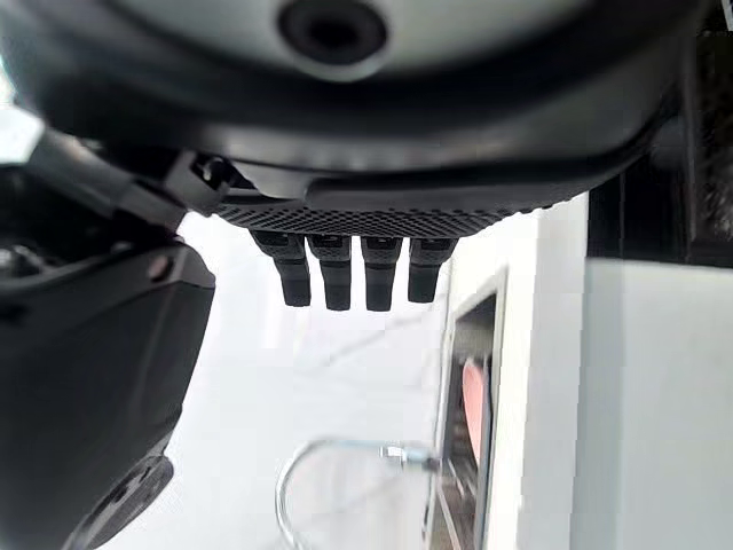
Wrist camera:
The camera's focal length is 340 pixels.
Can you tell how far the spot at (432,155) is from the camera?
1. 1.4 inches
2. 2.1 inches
2. 2.1 inches
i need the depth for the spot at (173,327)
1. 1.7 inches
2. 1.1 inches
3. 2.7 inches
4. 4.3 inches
3. 2.7 inches
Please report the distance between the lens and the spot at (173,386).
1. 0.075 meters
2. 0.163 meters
1. 0.075 meters
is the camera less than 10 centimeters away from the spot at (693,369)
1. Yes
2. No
2. No
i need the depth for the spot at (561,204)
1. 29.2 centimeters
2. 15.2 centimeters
1. 29.2 centimeters
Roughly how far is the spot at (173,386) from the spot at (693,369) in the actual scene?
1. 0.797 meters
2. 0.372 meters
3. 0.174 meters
2. 0.372 meters
